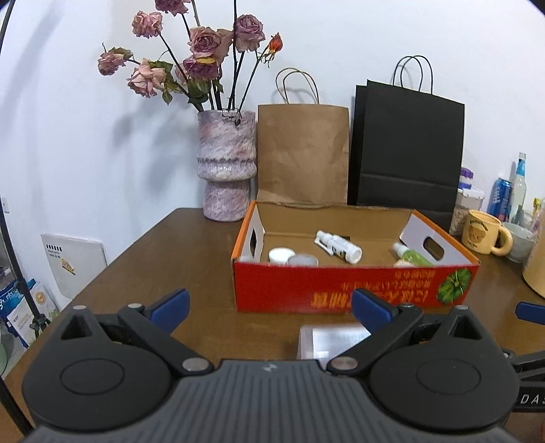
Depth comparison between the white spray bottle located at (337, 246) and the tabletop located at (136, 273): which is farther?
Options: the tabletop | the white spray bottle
the white spray bottle
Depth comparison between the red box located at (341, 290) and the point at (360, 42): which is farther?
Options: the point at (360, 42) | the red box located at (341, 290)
the point at (360, 42)
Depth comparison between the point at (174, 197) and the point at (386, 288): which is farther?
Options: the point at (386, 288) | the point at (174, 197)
the point at (174, 197)
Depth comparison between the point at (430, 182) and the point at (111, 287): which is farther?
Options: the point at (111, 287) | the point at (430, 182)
the point at (430, 182)
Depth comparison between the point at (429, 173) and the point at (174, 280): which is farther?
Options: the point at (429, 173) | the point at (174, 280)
the point at (429, 173)
